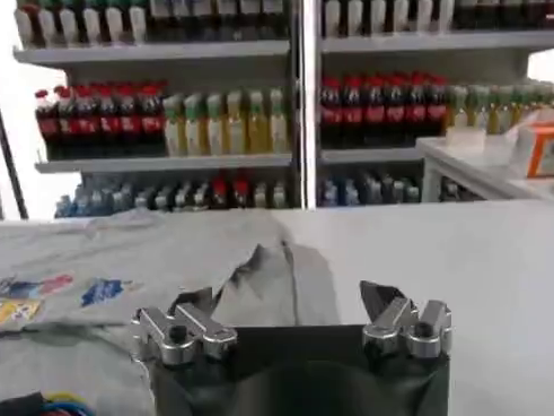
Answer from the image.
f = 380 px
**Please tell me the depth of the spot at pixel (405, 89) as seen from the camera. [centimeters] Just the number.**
125.3

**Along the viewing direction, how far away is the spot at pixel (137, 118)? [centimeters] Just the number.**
126.9

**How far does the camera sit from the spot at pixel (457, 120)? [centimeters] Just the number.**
127.0

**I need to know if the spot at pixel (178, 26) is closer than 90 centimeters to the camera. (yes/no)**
No

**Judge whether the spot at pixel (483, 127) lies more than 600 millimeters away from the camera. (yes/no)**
Yes

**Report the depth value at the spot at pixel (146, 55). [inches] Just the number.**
47.9

